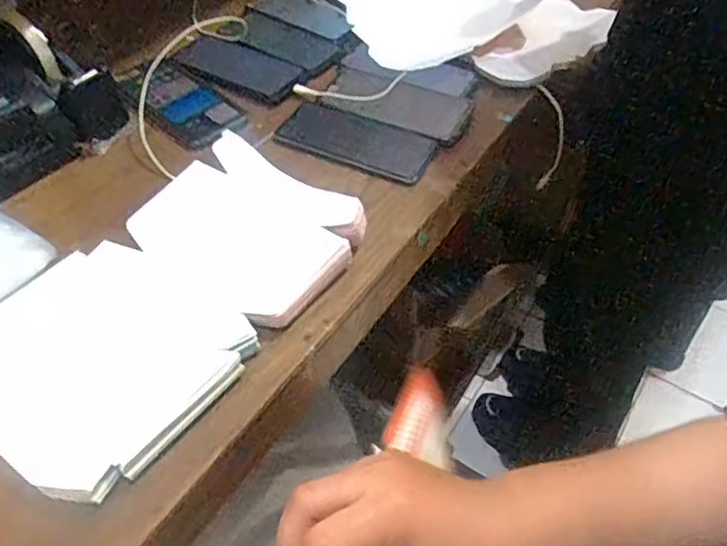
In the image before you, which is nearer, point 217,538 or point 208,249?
point 208,249

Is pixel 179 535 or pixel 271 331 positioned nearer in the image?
pixel 271 331

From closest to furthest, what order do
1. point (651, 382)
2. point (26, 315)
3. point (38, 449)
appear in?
point (38, 449) < point (26, 315) < point (651, 382)

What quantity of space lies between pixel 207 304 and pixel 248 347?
5.7cm

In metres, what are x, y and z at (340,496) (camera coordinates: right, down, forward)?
(-0.011, 0.106, 0.297)

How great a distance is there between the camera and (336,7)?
83.5 cm

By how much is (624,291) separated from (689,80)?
387 millimetres

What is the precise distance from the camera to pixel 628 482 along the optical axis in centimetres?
37.2

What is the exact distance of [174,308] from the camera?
0.51 metres

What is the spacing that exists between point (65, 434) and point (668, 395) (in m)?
1.27

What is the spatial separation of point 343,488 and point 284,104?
49.3 centimetres

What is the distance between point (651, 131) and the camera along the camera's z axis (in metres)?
0.69

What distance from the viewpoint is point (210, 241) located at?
55.0 cm

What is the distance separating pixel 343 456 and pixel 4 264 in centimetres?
50.8

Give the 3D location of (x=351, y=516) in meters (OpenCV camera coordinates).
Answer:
(-0.006, 0.112, 0.287)

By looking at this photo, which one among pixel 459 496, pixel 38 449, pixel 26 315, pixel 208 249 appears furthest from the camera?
pixel 208 249

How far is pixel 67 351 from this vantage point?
18.67 inches

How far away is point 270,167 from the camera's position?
579mm

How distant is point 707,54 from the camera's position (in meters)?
0.56

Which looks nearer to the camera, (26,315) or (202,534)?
(26,315)

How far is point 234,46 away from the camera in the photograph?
29.93 inches

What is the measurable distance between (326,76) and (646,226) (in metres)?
0.46

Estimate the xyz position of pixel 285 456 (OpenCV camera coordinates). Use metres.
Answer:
(-0.105, 0.247, 0.840)
